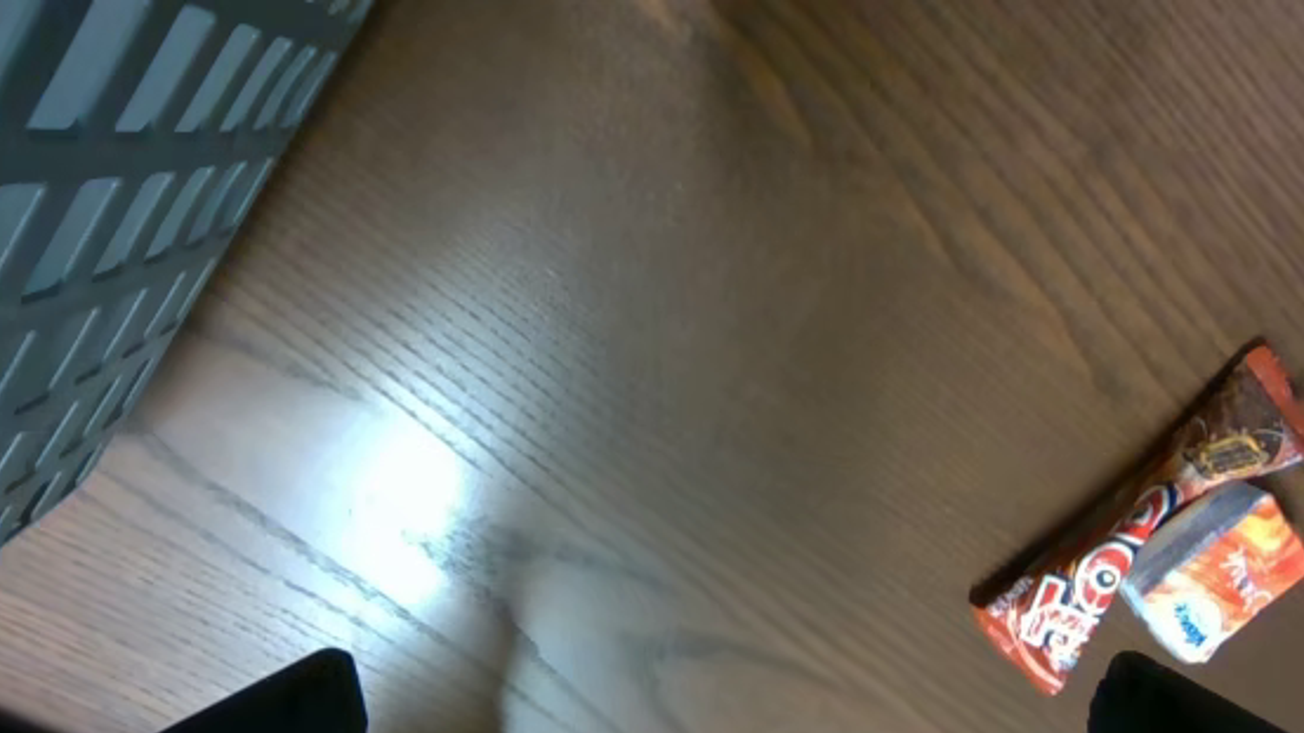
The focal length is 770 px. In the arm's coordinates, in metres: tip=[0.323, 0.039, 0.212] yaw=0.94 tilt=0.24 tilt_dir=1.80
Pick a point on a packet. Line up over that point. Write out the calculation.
Packet: pixel (1246, 434)
Going straight down, the gripper lands at: (635, 357)
Error right in the picture: about 0.257 m
Error up in the picture: about -0.031 m
Picture right, in the arm's axes = (cos(yaw), sin(yaw)) = (cos(0.94), sin(0.94)) = (0.590, 0.808)
Picture up, in the arm's axes = (-sin(yaw), cos(yaw)) = (-0.808, 0.590)
Move = error right * picture right + error up * picture up = 0.257 * (0.590, 0.808) + (-0.031) * (-0.808, 0.590) = (0.177, 0.189) m
Target = tip + move = (0.323, 0.039) + (0.177, 0.189) = (0.500, 0.228) m
Length of the move = sqrt(0.177^2 + 0.189^2) = 0.259 m
Lined up before the move (within 0.02 m)? 0.259 >= 0.02, so no
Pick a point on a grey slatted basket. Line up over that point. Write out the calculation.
Grey slatted basket: pixel (140, 97)
Going straight down, the gripper lands at: (635, 357)
Error right in the picture: about -0.093 m
Error up in the picture: about 0.078 m
Picture right, in the arm's axes = (cos(yaw), sin(yaw)) = (cos(0.94), sin(0.94)) = (0.590, 0.808)
Picture up, in the arm's axes = (-sin(yaw), cos(yaw)) = (-0.808, 0.590)
Move = error right * picture right + error up * picture up = -0.093 * (0.590, 0.808) + 0.078 * (-0.808, 0.590) = (-0.118, -0.029) m
Target = tip + move = (0.323, 0.039) + (-0.118, -0.029) = (0.205, 0.010) m
Length of the move = sqrt((-0.118)^2 + (-0.029)^2) = 0.122 m
Lined up before the move (within 0.02 m)? 0.122 >= 0.02, so no
